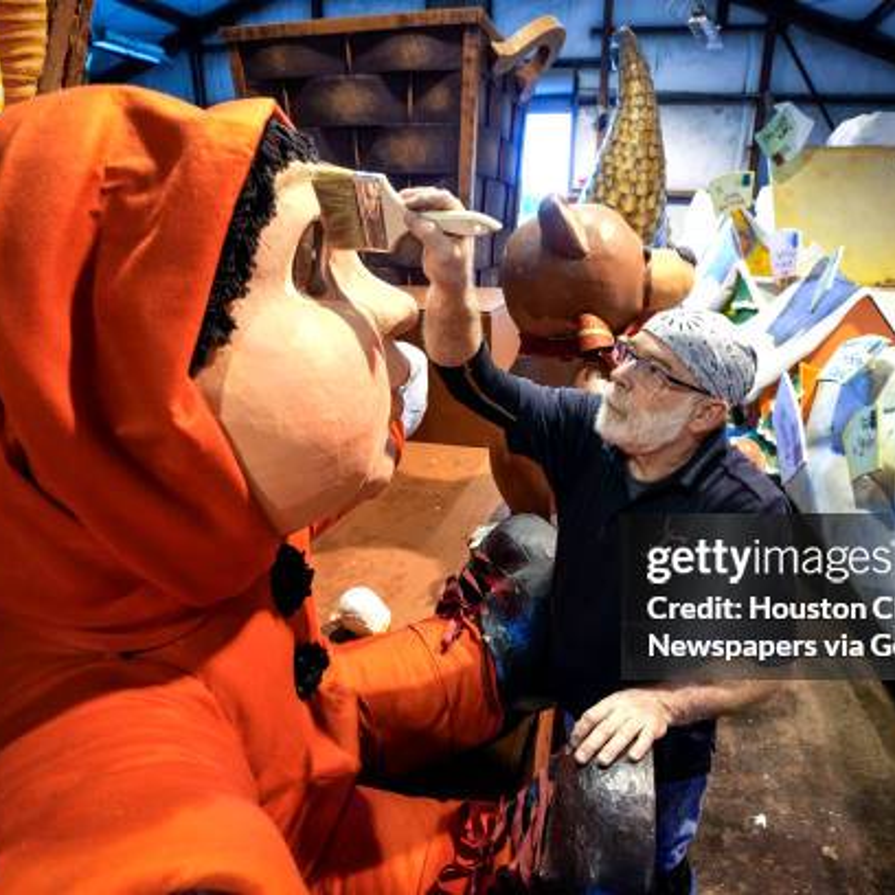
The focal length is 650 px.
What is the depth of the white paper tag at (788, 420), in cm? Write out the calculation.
Opposite edges: (781, 374), (794, 475)
True size ≈ 24.4 cm
Size in the image = √((794 - 781)² + (475 - 374)²) = 102 px
Depth = focal length × true size / size in the image = 650 × 24.4 / 102 = 155.5 cm
